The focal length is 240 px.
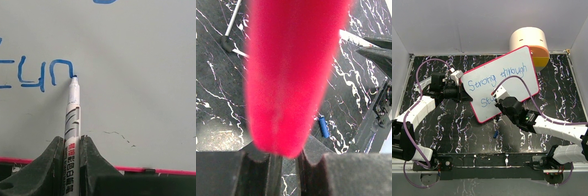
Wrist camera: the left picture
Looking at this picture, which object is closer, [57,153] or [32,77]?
[57,153]

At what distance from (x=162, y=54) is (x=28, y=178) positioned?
0.480 feet

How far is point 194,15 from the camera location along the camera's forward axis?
17.4 cm

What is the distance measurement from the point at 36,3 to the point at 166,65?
0.360 feet

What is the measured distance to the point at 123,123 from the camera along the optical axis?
228mm

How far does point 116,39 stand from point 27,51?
0.212 ft

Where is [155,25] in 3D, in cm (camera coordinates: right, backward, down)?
(4.0, -17.4, -5.1)

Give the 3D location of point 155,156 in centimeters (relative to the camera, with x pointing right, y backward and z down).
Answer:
(6.4, -26.7, 6.5)

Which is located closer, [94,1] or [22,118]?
[94,1]

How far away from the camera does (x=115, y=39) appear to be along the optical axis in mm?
176

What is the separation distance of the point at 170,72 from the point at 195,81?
0.027 meters

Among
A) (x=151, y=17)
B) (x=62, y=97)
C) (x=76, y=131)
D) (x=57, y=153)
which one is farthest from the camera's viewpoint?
(x=62, y=97)

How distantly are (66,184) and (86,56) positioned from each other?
0.101m

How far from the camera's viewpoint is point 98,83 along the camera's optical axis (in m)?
0.197

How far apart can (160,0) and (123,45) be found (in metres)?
0.038

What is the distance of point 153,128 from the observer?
24.0 cm

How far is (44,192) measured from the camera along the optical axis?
0.067m

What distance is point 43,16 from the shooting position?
0.517ft

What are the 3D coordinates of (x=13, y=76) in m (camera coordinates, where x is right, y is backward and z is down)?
(-0.064, -0.179, -0.016)

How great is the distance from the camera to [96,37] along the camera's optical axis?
0.173 meters

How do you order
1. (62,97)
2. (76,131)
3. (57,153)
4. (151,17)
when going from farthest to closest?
(62,97)
(151,17)
(76,131)
(57,153)

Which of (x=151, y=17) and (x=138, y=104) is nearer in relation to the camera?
(x=151, y=17)

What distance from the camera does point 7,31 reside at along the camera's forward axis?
0.523 ft
